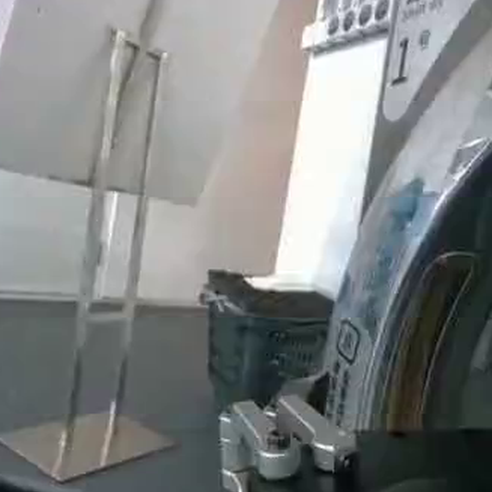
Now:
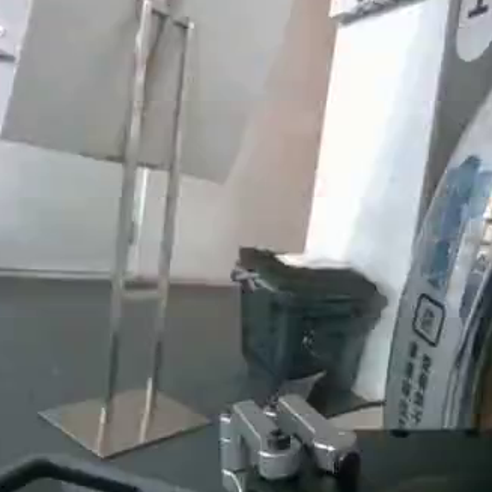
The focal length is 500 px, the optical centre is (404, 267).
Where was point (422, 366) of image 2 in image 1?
[342, 381]
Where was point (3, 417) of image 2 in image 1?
out of view
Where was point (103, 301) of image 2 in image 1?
[66, 323]
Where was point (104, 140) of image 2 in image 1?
[73, 165]
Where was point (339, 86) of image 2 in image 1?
[309, 115]
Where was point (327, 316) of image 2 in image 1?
[293, 339]
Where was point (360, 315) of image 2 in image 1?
[325, 336]
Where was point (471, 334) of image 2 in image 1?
[379, 353]
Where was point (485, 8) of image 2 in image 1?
[404, 78]
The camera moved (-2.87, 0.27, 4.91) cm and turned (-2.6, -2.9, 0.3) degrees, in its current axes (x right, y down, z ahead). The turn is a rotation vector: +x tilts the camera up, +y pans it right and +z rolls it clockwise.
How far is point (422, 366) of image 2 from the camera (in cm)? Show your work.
Same point in image 1: (342, 381)
Lens distortion: small
With the camera's turn undone = (342, 381) rotated by (2.6, 2.9, -0.3) degrees = (369, 357)
Shift in x = 369 − 422 = -53 px
Pixels from centre = 369 − 404 = -35 px
Depth = (focal length × move right − pixels from centre × move ahead) ÷ shift = (500 × (-2.87) − (-35) × 4.91) ÷ (-53) = (-1435 − (-171.85)) ÷ (-53) = -1263.15 ÷ (-53) = 23.8 cm
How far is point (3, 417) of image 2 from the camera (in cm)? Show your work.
Same point in image 1: out of view, so can't triangulate
Depth ≈ 114.8 cm
